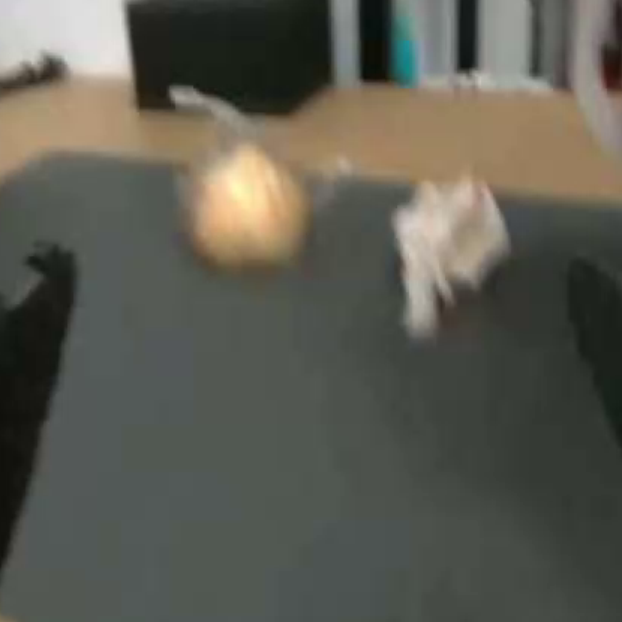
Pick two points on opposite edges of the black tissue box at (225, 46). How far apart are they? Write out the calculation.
Physical size: about 22.4 cm
Edge pixels: (130, 51), (330, 42)
Size in the image = sqrt((330 - 130)^2 + (51 - 42)^2) = 200 px
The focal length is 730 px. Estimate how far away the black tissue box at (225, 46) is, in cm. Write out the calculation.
Depth = focal length * physical size / size in the image = 730 * 22.4 / 200 = 81.8 cm
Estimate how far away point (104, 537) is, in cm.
31.6
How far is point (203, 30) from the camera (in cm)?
78.1
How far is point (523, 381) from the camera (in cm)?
36.5
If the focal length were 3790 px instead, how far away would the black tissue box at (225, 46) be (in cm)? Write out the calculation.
Depth = focal length * physical size / size in the image = 3790 * 22.4 / 200 = 424.5 cm
